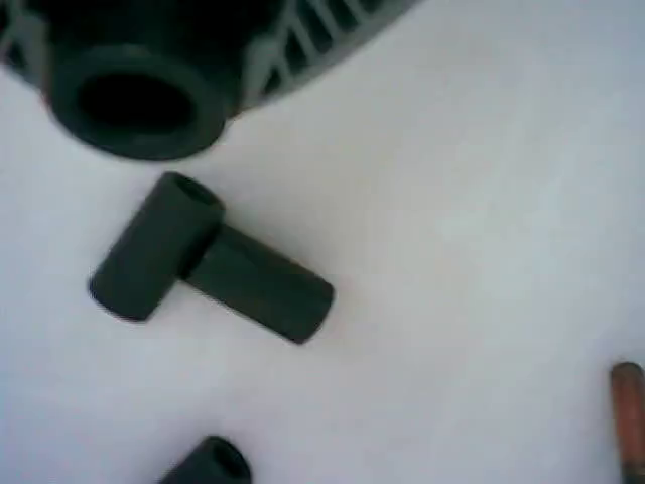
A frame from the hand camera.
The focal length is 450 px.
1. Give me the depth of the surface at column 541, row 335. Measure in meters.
0.247 meters
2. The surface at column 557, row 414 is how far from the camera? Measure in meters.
0.232 meters
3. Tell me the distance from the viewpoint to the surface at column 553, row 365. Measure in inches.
9.5 inches
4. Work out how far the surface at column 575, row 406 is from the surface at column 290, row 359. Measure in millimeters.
149 millimeters
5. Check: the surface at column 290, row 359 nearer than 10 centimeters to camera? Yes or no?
no
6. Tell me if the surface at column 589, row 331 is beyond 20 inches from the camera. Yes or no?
no
